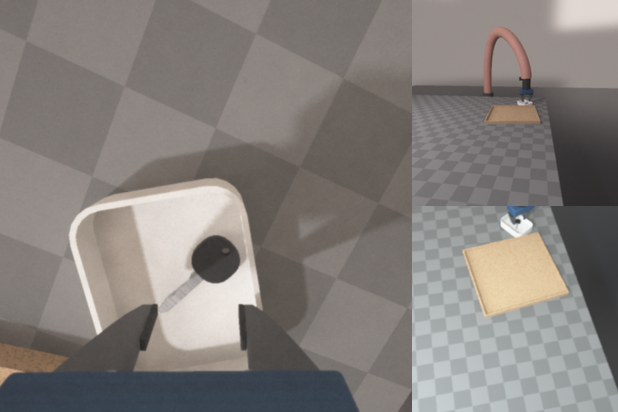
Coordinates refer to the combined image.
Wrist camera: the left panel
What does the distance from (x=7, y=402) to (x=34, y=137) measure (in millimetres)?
110

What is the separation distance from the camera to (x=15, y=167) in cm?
15.2

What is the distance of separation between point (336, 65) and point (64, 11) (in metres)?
0.11

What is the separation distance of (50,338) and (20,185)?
78 millimetres

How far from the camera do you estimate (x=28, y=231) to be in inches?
6.25

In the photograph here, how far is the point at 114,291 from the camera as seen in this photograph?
16.1 centimetres

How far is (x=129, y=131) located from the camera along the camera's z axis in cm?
14.6

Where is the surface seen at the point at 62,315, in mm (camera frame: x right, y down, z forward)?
(-71, 54, 168)

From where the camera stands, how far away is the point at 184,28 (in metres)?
0.14

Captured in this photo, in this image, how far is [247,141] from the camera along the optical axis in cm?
14.5

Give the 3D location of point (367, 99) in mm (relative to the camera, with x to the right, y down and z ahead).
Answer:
(72, -47, 138)

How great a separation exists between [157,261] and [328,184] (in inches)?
3.47

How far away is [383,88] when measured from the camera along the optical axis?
0.449ft

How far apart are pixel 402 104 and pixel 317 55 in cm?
4.4

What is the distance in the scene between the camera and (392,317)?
6.37 inches

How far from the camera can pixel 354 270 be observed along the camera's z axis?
0.16 metres

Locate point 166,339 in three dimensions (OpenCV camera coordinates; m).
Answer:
(-0.020, 0.067, 0.166)

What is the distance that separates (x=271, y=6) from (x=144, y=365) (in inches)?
7.03
